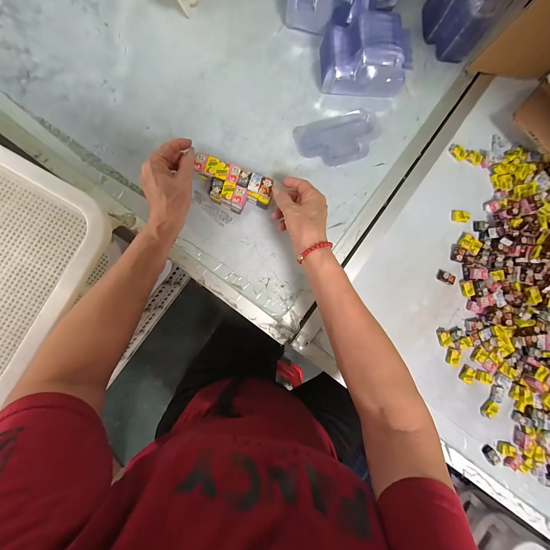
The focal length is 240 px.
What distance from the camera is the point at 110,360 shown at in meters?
0.279

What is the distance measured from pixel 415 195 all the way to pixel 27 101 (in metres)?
0.647

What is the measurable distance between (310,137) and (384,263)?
0.245 metres

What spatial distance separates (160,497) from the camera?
183 millimetres

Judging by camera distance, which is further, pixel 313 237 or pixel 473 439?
pixel 473 439

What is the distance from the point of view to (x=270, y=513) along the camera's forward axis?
19.3 cm

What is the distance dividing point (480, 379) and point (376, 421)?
291 mm

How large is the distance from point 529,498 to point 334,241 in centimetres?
56.8

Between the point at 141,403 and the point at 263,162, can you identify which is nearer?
the point at 263,162

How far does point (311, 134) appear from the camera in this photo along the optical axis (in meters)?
0.407

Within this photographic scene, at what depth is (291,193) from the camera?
0.364 meters

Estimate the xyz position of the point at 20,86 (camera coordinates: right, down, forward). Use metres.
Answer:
(-0.398, -0.296, 0.383)

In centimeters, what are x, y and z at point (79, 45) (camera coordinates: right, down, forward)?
(-31.3, -36.6, 39.1)

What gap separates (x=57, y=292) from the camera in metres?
0.286

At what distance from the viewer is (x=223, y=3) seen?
1.391 feet

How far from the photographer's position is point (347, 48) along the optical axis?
0.371m

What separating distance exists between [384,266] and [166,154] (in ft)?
1.226

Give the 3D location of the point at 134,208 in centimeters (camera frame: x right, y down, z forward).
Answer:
(-21.8, -10.4, 38.0)

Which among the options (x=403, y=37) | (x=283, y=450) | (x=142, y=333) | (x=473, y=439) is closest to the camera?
(x=283, y=450)

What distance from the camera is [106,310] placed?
27.1 cm

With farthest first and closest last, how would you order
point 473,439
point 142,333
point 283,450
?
point 142,333
point 473,439
point 283,450

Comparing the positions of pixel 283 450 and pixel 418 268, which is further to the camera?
pixel 418 268

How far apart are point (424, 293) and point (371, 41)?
0.394m
